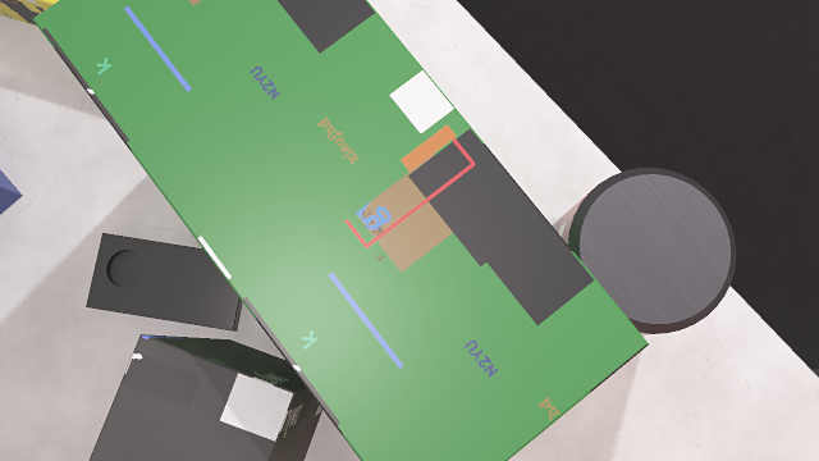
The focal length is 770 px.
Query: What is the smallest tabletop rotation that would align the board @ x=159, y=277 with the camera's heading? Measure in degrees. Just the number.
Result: 81
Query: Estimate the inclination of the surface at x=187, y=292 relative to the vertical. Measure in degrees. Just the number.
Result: 90
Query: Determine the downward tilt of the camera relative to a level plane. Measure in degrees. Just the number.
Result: 81
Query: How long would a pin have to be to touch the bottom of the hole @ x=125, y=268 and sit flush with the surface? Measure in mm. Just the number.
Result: 6
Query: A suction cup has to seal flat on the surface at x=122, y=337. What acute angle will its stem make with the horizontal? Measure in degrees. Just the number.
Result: 90
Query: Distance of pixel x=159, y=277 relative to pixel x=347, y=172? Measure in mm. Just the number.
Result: 206
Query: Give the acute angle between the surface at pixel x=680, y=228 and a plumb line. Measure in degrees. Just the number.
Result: 90
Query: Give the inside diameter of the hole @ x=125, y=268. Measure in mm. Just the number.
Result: 21
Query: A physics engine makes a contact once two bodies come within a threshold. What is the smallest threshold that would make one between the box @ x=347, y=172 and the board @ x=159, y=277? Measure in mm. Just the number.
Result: 4
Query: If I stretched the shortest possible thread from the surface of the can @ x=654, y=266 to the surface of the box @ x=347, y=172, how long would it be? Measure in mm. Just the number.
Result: 8
